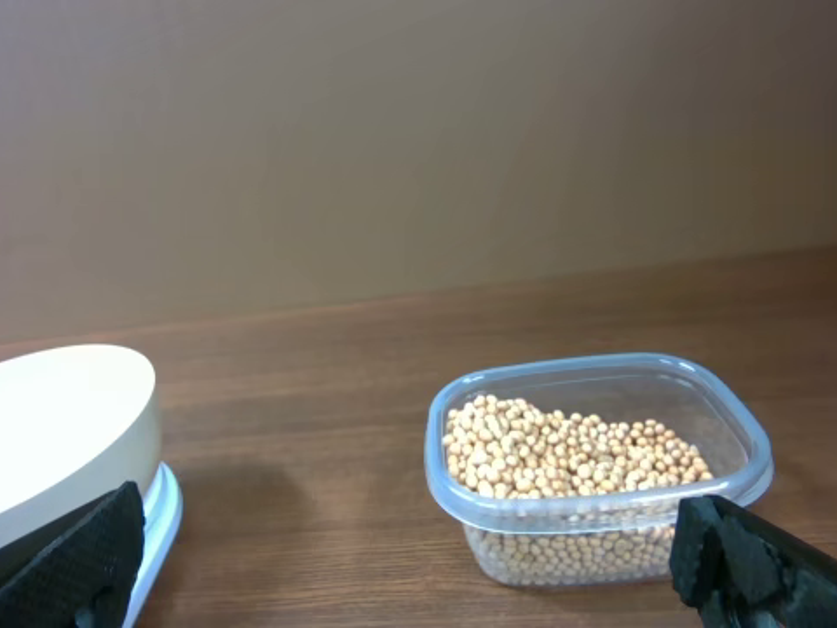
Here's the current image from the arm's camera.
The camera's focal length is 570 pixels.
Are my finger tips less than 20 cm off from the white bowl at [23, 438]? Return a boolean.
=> false
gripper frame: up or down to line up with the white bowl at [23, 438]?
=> down
